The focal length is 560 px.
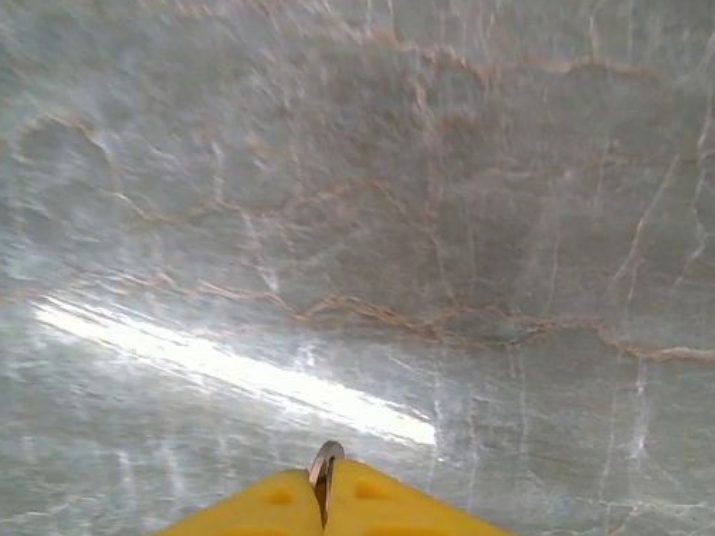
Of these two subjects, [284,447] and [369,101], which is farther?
[284,447]

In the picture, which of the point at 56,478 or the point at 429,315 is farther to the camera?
the point at 56,478

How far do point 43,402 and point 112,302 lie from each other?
3.6cm

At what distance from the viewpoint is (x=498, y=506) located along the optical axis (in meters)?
0.13

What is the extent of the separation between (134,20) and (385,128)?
5.6 cm

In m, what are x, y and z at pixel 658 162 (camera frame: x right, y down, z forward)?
(0.058, -0.020, 0.111)

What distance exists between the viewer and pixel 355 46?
0.11 metres

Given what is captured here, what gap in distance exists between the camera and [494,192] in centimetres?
11.5

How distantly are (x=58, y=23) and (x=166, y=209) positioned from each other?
44mm

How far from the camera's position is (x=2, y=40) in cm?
11.4

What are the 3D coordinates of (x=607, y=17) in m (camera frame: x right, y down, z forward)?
(0.046, -0.046, 0.105)

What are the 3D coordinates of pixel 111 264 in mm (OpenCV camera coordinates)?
(-57, -1, 125)

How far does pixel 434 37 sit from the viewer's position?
0.356 ft

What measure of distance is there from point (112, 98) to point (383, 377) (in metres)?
0.09

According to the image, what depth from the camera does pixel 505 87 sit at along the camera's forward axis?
0.11m

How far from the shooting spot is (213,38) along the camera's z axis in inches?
4.38

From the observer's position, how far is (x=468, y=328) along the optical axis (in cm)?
12.3

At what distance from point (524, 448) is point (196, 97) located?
107mm

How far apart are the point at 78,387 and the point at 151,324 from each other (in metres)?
0.03

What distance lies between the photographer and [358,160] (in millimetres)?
115
